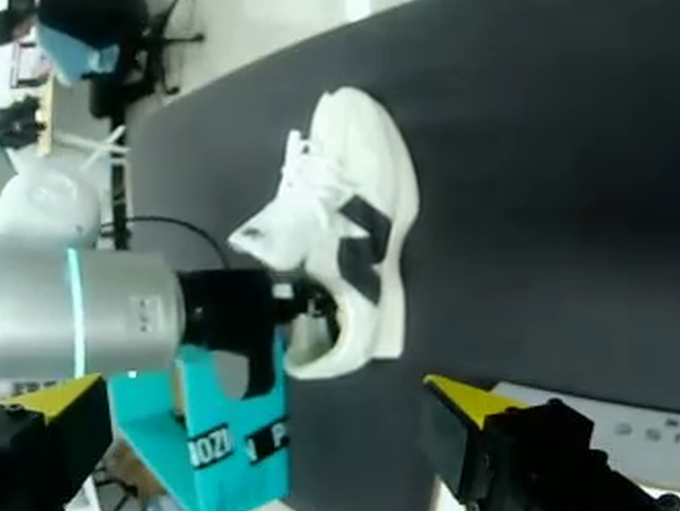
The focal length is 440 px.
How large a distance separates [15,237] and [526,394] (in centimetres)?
43.5

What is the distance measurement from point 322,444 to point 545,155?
459 millimetres

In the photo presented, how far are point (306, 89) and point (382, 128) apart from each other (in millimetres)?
157

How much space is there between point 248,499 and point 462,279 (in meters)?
0.462

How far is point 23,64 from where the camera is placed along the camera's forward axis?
6.976ft

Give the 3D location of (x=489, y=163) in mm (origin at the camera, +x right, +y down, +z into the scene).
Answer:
(135, -78, 366)

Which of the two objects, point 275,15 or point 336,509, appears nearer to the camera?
point 336,509

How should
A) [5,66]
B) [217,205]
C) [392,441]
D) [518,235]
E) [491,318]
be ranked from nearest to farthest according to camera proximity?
1. [518,235]
2. [491,318]
3. [392,441]
4. [217,205]
5. [5,66]

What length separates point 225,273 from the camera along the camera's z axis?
341 mm

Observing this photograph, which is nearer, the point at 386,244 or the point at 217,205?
the point at 386,244

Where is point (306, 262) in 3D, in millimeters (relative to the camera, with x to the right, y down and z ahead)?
(-30, 7, 390)

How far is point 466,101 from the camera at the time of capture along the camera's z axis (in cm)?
37.2

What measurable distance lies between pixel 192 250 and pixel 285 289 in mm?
469

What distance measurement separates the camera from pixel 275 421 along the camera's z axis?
603 millimetres

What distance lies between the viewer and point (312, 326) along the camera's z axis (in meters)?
0.447

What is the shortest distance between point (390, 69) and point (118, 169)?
314.6cm

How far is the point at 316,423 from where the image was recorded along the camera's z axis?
573 millimetres

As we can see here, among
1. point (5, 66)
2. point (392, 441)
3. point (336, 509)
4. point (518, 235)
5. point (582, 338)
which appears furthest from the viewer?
point (5, 66)

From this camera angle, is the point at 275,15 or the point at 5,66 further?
the point at 5,66

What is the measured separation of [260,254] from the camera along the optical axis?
1.189 ft

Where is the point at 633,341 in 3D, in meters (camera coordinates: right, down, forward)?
(0.240, 0.072, 0.289)

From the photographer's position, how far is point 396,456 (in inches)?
18.72

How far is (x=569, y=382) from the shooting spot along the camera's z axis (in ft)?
1.087
